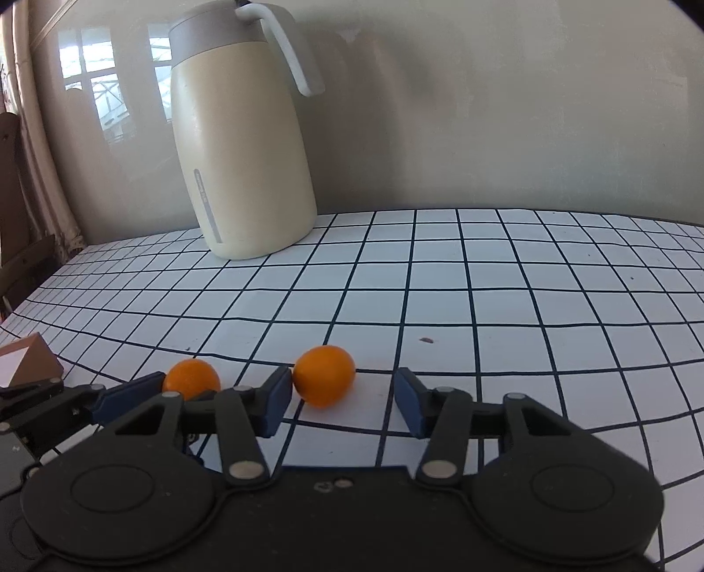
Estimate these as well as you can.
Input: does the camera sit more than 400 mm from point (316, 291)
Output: no
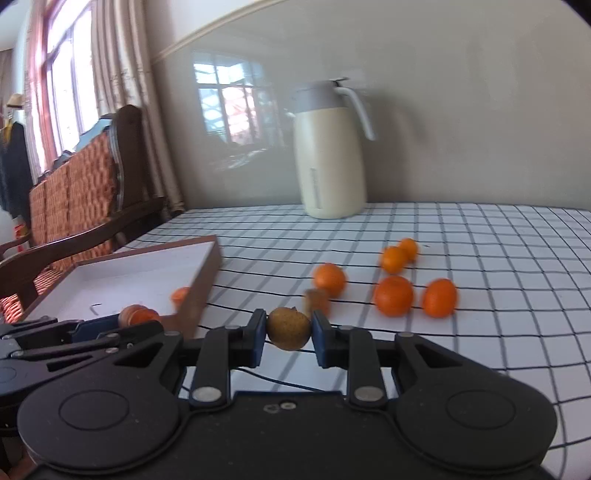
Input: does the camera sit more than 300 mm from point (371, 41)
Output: yes
